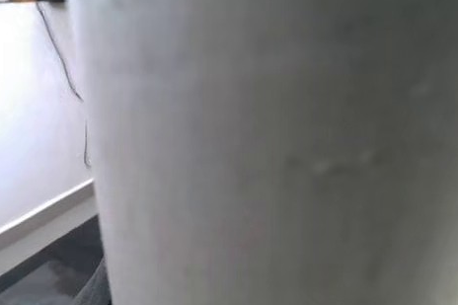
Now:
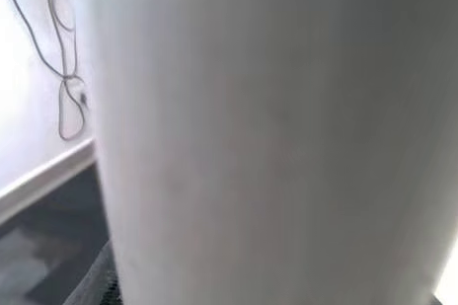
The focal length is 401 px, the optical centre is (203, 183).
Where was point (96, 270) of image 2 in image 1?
on the gripper
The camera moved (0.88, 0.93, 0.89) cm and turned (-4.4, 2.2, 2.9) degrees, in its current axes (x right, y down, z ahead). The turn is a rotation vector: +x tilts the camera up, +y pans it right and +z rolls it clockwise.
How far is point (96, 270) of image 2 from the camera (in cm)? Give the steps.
Match in image 1: it moves with the camera, so can't triangulate
Estimated depth ~ 7.1 cm
